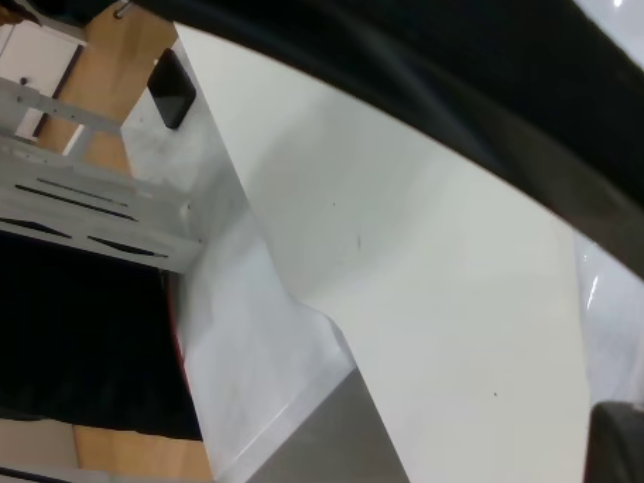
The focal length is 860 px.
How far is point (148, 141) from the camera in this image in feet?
4.435

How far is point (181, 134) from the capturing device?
4.179 feet

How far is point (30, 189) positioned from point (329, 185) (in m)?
0.706

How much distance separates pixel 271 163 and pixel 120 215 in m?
0.657

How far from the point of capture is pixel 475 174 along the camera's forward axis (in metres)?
0.392

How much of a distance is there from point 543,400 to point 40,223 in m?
0.865

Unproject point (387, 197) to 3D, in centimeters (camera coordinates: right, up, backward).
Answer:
(3.3, 2.3, -43.3)

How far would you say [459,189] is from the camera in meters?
0.398

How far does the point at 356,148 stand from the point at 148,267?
0.777 metres

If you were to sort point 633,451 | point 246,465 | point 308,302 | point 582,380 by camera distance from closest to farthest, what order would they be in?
point 633,451
point 582,380
point 308,302
point 246,465

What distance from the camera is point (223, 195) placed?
1148 mm

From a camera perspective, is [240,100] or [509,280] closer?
[509,280]

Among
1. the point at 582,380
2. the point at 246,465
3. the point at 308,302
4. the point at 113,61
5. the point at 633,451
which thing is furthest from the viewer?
the point at 113,61

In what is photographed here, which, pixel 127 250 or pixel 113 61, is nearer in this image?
pixel 127 250

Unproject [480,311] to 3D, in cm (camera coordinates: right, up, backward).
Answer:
(6.9, -3.0, -37.4)

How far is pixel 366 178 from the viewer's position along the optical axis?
44.8cm

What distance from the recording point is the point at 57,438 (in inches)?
91.10

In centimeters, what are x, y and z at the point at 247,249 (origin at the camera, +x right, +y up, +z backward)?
(-9.3, -1.0, -107.4)

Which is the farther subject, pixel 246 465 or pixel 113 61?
pixel 113 61

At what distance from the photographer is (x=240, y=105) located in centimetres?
55.8

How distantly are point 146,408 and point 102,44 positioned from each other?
2.105 meters

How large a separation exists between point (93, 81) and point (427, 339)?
2736 mm

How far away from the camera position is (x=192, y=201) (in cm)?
120.7
